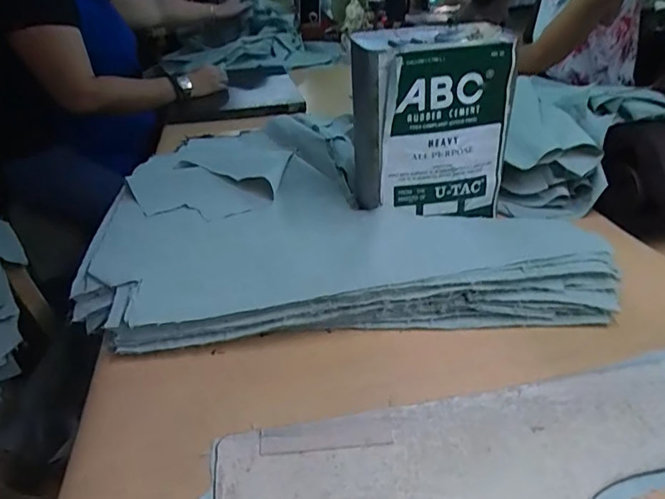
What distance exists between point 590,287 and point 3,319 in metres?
0.92

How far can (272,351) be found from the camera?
0.45 m

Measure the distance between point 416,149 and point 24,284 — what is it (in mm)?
831

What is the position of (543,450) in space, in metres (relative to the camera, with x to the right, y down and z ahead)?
(0.148, 0.140, 0.343)

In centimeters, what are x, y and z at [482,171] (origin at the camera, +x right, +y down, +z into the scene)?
(16.1, -8.3, 52.8)

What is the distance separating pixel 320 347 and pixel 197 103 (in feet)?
2.66

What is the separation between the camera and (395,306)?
45.5cm

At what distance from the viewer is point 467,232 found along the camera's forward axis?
52.9cm

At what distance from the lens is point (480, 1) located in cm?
201.0

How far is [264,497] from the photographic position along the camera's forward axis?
32.4cm

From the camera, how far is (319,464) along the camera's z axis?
34.4cm

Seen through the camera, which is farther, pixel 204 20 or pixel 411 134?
pixel 204 20

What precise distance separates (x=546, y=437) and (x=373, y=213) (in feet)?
0.91

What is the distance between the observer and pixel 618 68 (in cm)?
116.1

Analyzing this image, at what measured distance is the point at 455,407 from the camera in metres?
0.38

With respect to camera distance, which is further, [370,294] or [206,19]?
[206,19]

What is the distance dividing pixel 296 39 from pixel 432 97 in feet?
4.19

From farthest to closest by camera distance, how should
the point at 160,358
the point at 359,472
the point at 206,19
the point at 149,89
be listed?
the point at 206,19
the point at 149,89
the point at 160,358
the point at 359,472

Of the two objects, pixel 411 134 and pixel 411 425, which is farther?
pixel 411 134

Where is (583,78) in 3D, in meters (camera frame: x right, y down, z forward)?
(0.618, -0.421, 1.212)

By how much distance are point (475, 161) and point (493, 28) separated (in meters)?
0.14

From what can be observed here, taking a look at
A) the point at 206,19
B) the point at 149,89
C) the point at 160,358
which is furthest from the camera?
the point at 206,19

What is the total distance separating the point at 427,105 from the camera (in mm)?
483
